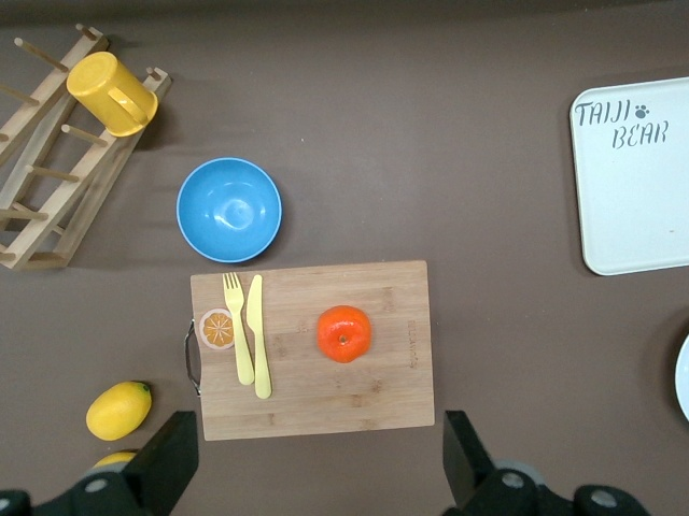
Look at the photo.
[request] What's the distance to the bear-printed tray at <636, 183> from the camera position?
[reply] Roughly 596 millimetres.
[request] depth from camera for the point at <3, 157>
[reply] Roughly 518 millimetres.
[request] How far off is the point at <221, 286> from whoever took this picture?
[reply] Roughly 577 millimetres.
